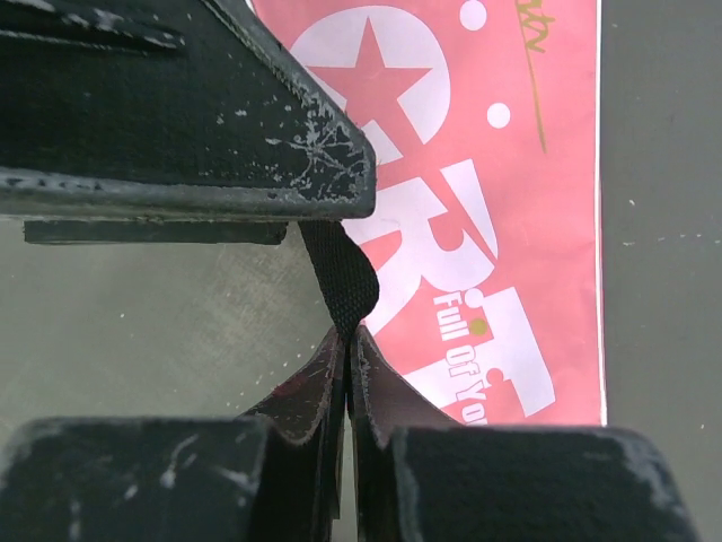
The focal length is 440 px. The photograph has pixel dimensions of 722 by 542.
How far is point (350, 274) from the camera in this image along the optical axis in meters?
0.144

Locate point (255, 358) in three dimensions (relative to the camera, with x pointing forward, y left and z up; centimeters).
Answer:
(31.7, 7.6, -6.0)

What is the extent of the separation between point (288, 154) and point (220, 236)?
3.36 inches

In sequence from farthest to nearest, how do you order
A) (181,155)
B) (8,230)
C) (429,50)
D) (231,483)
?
(8,230) > (429,50) > (181,155) > (231,483)

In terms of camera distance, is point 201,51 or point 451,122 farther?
point 451,122

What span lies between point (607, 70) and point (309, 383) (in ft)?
1.031

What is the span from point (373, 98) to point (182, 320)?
0.662 feet

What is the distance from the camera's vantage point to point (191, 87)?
6.3 cm

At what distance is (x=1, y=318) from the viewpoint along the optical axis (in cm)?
31.4

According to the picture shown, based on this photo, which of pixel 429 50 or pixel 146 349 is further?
pixel 146 349

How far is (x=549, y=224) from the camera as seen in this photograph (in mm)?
299

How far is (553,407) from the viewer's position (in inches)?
11.75

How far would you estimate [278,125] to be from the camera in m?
0.068

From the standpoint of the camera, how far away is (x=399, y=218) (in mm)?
292

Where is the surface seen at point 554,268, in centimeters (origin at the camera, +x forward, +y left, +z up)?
(29.6, -13.0, 0.4)

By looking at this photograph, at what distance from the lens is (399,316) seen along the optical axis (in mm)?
289

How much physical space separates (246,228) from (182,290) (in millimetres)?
190

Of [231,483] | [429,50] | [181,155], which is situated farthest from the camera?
[429,50]

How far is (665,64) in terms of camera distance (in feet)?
0.981

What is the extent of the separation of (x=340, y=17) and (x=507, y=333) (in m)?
0.233

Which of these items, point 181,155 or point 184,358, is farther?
point 184,358

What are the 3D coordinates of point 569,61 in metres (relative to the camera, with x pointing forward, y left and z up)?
(0.291, -0.138, 0.142)

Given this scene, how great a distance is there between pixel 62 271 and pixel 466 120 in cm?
29.9
